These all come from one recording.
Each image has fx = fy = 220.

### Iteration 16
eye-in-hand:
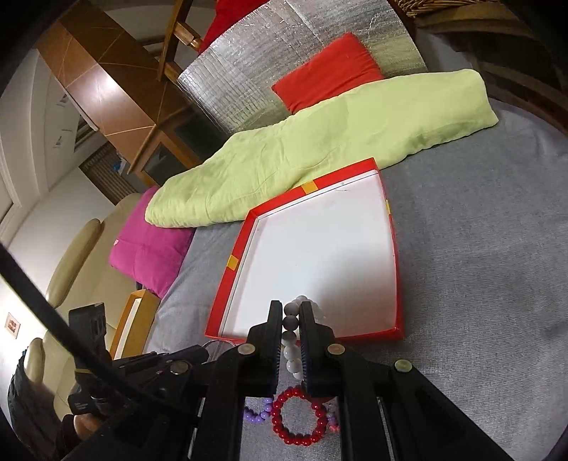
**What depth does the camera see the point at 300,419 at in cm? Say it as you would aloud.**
sixteen centimetres

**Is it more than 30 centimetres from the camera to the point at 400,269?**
no

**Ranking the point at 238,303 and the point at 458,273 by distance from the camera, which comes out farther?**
the point at 238,303

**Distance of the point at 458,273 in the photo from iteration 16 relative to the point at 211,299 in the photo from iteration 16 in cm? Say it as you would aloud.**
thirty-nine centimetres

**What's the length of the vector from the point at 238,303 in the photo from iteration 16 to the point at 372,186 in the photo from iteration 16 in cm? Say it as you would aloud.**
twenty-seven centimetres


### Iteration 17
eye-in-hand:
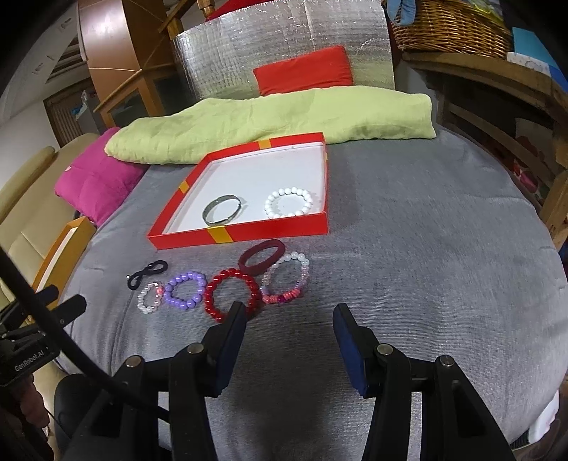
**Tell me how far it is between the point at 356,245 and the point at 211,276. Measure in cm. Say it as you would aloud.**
sixteen centimetres

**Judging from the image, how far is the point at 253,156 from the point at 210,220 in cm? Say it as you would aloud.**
twenty centimetres

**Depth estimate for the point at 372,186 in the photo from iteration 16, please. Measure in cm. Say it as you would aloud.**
thirty centimetres

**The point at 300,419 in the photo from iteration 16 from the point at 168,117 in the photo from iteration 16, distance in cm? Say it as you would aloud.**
one hundred fourteen centimetres


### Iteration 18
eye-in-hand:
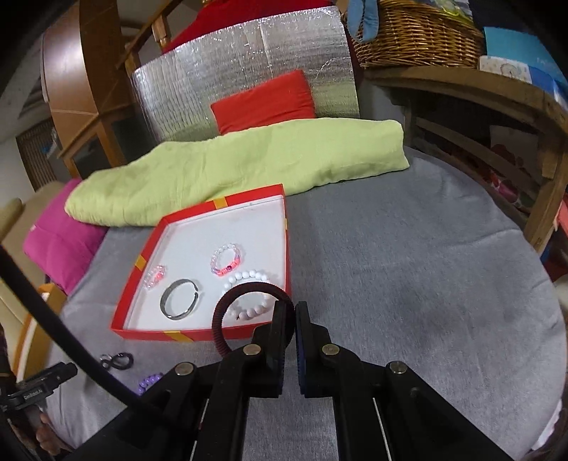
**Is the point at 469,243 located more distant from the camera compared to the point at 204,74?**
no


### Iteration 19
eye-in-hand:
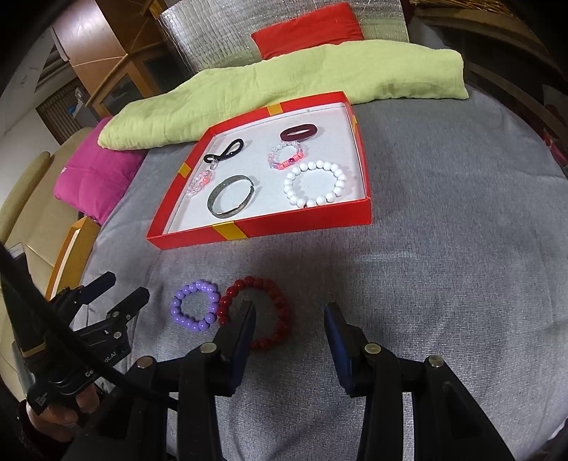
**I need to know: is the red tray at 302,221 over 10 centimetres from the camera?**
yes

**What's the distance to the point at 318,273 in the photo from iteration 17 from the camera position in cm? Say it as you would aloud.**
twenty-one centimetres

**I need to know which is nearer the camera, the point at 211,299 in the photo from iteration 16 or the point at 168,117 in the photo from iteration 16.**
the point at 211,299 in the photo from iteration 16

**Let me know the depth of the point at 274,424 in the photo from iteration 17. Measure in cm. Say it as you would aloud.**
thirteen centimetres

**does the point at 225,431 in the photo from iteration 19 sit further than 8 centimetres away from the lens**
yes

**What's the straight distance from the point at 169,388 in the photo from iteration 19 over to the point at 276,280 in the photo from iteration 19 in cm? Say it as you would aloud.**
twelve centimetres

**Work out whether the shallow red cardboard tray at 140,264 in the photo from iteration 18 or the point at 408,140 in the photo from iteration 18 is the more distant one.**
the point at 408,140 in the photo from iteration 18

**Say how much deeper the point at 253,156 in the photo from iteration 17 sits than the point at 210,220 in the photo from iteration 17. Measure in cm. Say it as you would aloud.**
twelve centimetres

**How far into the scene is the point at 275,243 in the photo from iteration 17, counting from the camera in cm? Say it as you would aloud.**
twenty-four centimetres

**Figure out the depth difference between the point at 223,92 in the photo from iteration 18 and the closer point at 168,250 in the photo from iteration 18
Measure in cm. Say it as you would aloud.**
thirty-eight centimetres

